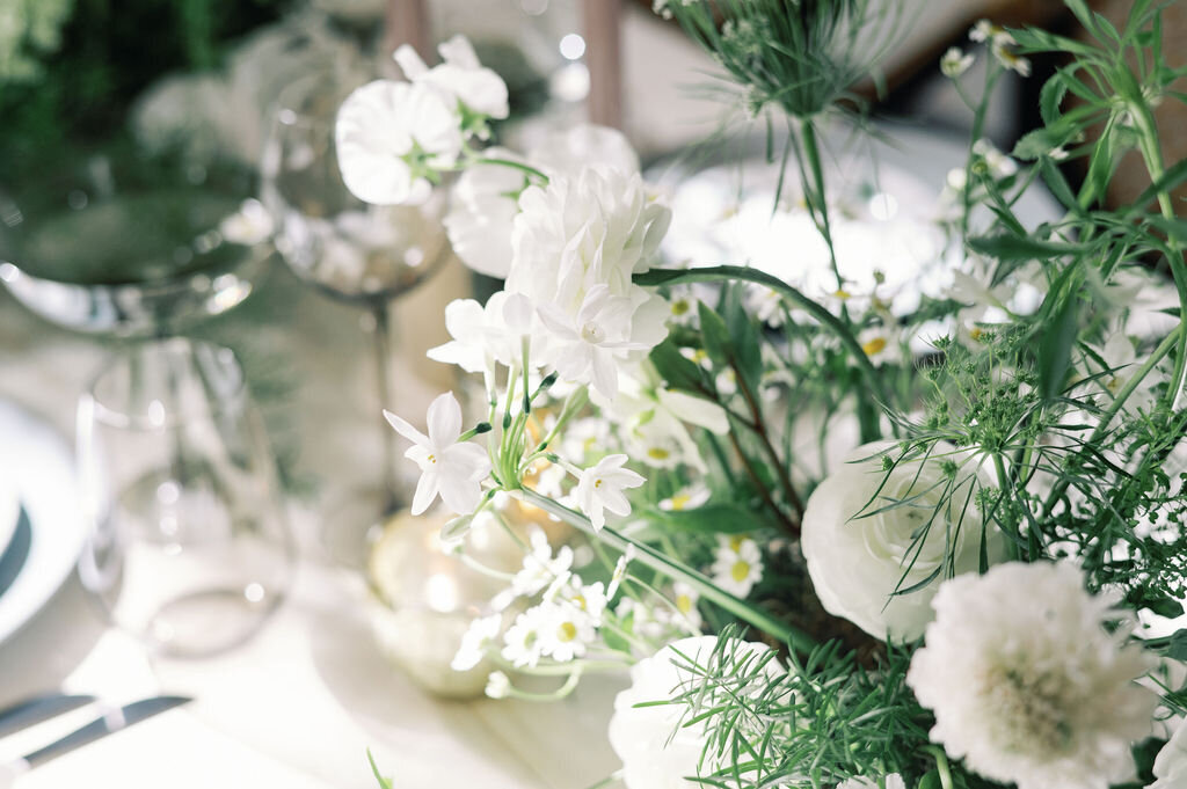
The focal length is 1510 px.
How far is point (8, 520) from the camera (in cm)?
59.4
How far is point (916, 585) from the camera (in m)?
0.39
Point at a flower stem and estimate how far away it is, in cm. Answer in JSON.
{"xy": [681, 575], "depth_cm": 40.6}
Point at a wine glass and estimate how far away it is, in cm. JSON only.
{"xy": [347, 260], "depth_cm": 61.0}
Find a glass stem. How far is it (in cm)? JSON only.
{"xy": [385, 402], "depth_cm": 68.2}
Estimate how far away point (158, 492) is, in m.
0.62
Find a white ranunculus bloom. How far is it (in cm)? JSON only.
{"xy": [889, 539], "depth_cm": 39.8}
